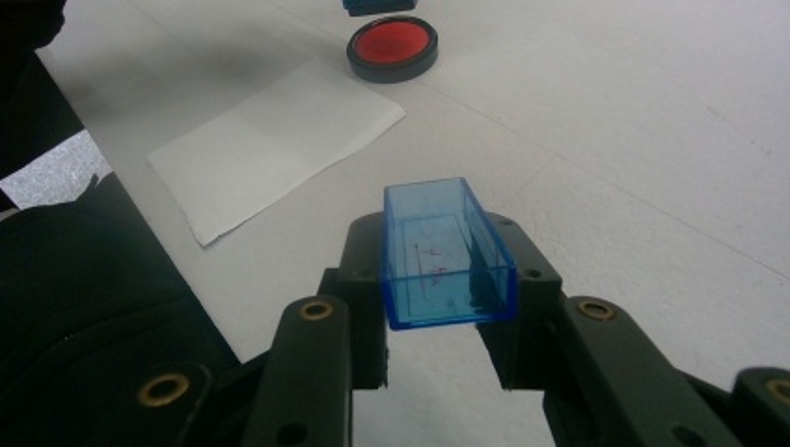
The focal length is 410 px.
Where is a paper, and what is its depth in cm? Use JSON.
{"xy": [231, 166], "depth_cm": 26.7}
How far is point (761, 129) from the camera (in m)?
0.225
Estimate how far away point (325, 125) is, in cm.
27.7
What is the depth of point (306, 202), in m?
0.241
